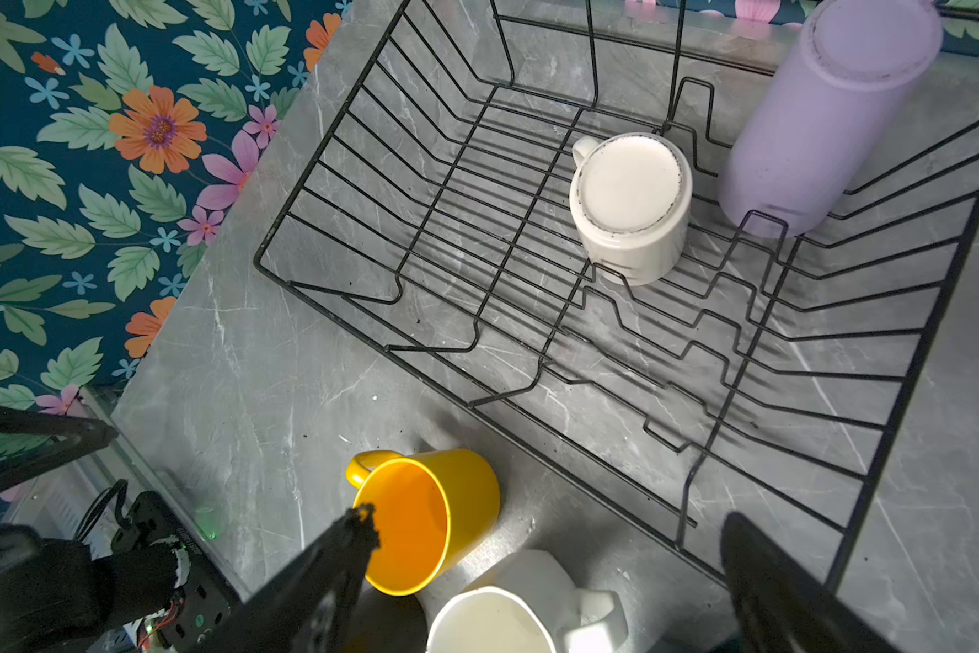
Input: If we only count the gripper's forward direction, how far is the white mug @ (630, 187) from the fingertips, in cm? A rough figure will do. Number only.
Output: 20
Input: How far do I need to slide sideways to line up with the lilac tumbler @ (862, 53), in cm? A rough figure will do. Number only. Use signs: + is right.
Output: 16
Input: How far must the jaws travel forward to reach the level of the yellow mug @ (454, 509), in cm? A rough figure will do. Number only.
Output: 11
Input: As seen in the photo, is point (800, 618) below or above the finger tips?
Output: below
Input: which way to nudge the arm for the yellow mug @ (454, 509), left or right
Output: left
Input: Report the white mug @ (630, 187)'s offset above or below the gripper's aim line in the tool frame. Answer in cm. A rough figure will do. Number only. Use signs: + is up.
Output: 5
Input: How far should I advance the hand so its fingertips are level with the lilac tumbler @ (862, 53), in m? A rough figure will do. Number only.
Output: 0.15
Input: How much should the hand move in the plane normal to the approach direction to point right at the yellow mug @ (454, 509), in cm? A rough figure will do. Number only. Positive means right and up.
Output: [-6, -13]
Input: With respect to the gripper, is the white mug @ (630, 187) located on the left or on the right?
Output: right
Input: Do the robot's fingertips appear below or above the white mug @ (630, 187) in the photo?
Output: below
